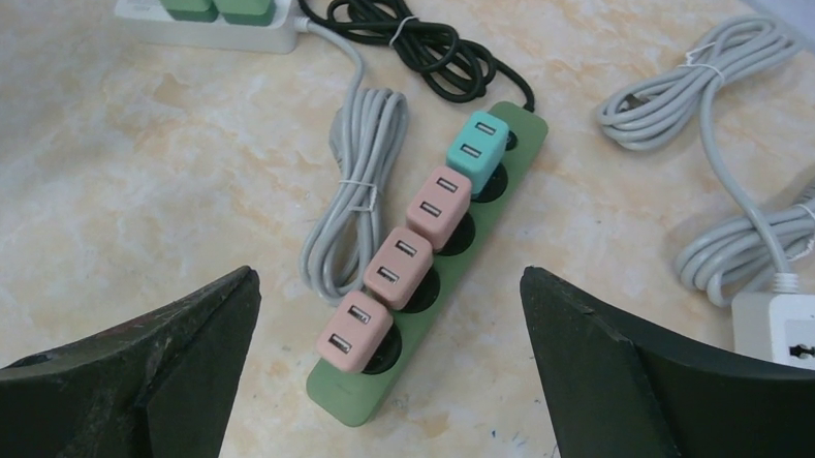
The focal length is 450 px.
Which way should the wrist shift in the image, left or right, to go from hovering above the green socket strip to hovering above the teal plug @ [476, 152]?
right
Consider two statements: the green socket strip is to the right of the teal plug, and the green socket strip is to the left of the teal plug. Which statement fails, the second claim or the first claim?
the first claim
